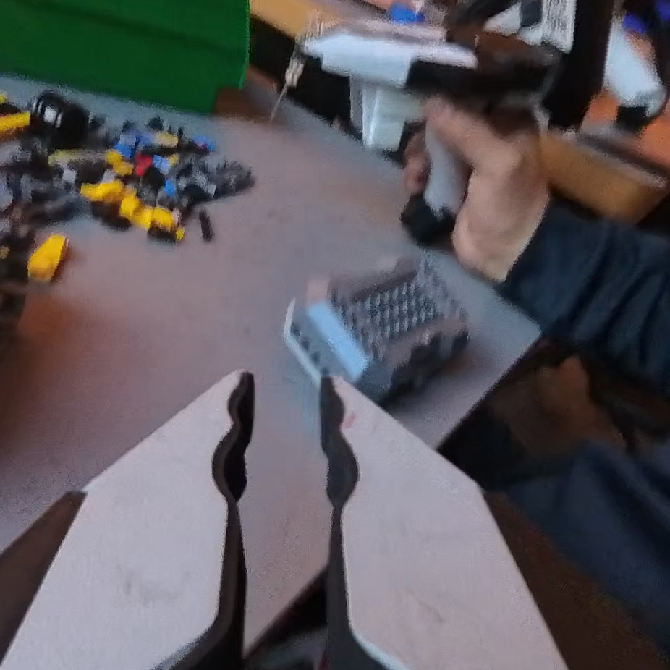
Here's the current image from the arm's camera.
the studded grey block at (383, 326)–the spot at (563, 414) distance:
1.49 m
the spot at (637, 238)–the spot at (494, 311) distance:
0.10 m
the spot at (132, 639)–the spot at (315, 540) distance:
0.16 m
the spot at (17, 60)–the spot at (252, 224) distance:
0.22 m
the spot at (637, 238) depth value:
0.42 m
the studded grey block at (383, 326) observed depth:
0.29 m
range to the spot at (132, 639):
0.06 m
